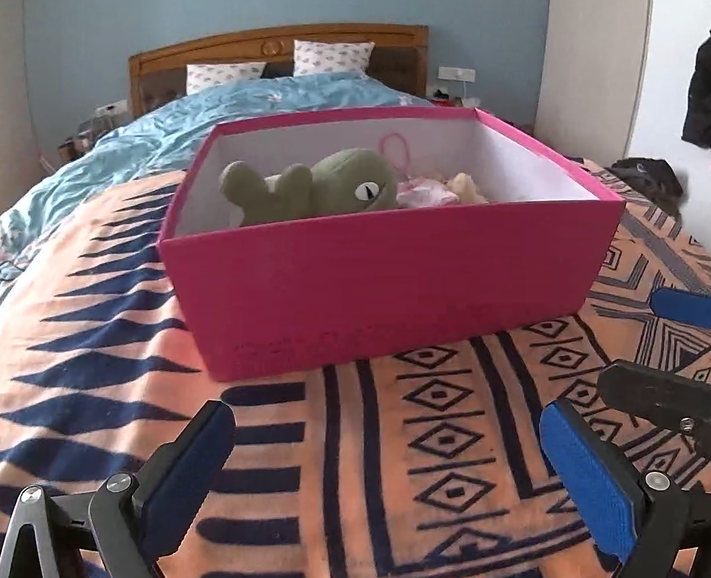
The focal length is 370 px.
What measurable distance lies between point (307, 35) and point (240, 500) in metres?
2.150

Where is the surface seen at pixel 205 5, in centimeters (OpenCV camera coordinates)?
(-89.3, -160.4, 151.1)

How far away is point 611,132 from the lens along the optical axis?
1.470m

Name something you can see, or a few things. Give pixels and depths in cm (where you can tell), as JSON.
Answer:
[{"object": "green plush frog", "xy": [327, 184], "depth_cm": 23.5}, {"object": "blue duvet", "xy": [241, 111]}, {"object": "pink pouch", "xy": [426, 193], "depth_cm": 32.9}, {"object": "pink box", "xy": [387, 283], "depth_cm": 19.9}, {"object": "orange blanket", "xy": [417, 475], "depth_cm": 17.5}]

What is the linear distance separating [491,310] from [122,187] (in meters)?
0.604

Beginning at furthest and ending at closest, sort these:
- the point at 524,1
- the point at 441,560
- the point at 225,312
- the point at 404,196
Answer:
the point at 524,1 > the point at 404,196 > the point at 225,312 > the point at 441,560

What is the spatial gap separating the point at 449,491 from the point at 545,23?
104.10 inches

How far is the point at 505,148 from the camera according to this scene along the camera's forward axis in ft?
1.091

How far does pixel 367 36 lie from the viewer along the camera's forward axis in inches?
67.59

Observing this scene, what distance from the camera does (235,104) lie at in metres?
1.349

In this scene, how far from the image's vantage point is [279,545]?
0.145 metres

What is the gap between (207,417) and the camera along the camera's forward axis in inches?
3.79

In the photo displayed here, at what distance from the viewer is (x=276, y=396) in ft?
0.712

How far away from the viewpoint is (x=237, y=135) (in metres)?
0.343

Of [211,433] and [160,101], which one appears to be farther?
[160,101]

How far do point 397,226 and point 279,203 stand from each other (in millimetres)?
94

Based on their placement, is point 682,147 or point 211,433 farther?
point 682,147

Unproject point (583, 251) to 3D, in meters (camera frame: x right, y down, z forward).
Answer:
(0.155, -0.027, 0.218)
